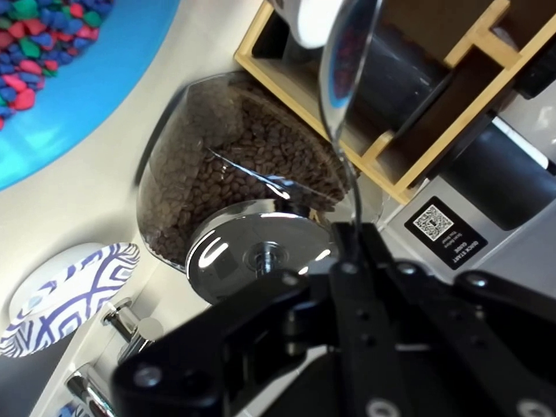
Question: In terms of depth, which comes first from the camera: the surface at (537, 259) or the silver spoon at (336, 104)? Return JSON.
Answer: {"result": "silver spoon at (336, 104)"}

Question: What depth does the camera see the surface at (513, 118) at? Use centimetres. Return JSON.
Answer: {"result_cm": 41.9}

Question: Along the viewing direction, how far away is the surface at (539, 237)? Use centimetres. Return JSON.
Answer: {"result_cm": 43.9}

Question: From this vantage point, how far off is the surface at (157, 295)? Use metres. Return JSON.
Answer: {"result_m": 0.691}

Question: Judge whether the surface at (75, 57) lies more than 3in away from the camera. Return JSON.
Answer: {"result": true}

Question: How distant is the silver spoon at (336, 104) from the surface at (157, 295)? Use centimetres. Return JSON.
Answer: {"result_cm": 61.0}

